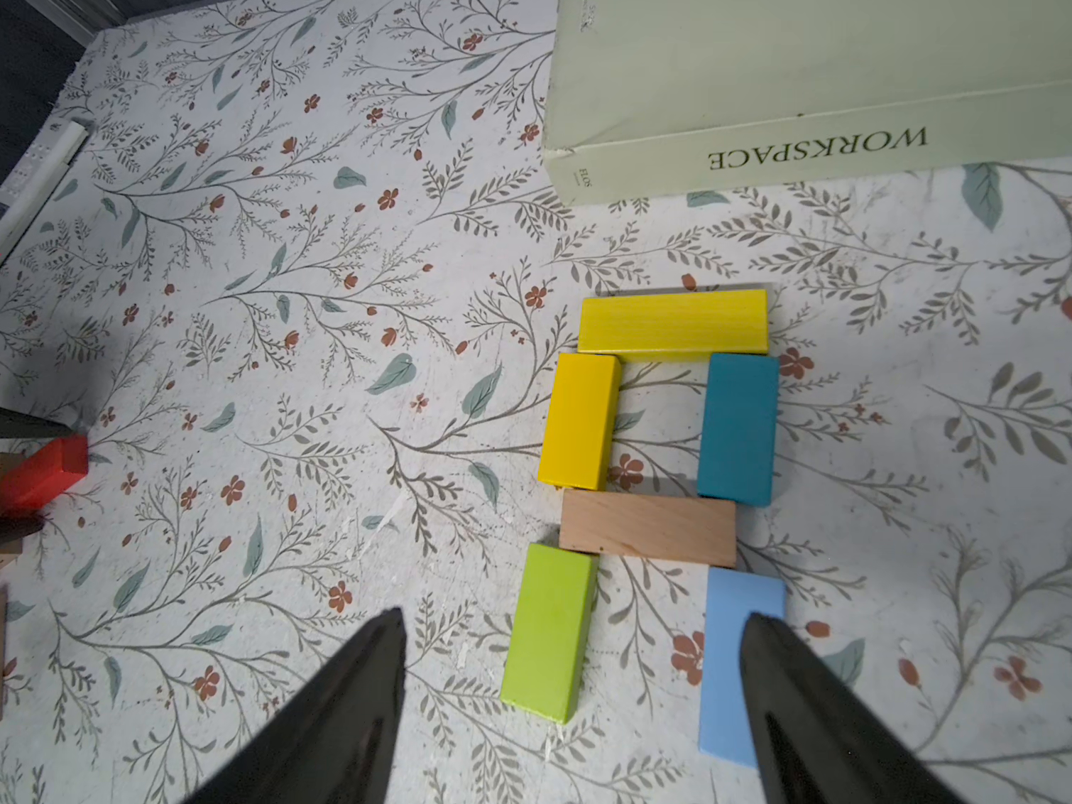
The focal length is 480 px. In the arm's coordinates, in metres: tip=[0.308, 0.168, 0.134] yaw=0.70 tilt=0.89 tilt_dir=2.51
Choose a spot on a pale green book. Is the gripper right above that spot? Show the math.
Pale green book: pixel (877, 49)
Going straight down, the gripper lands at: (660, 611)
Gap right in the image ≈ 0.115 m
Gap up in the image ≈ 0.219 m
Image right, in the arm's axes = (cos(yaw), sin(yaw)) = (cos(0.70), sin(0.70)) = (0.765, 0.644)
Image up, in the arm's axes = (-sin(yaw), cos(yaw)) = (-0.644, 0.765)
Move = gap right × image right + gap up × image up = 0.115 × (0.765, 0.644) + 0.219 × (-0.644, 0.765) = (-0.053, 0.242) m
New position = tip + move = (0.308, 0.168) + (-0.053, 0.242) = (0.255, 0.410) m
Length of the move = √((-0.053)² + 0.242²) = 0.248 m
Lined up (within 0.02 m)? 0.248 ≥ 0.02, so no
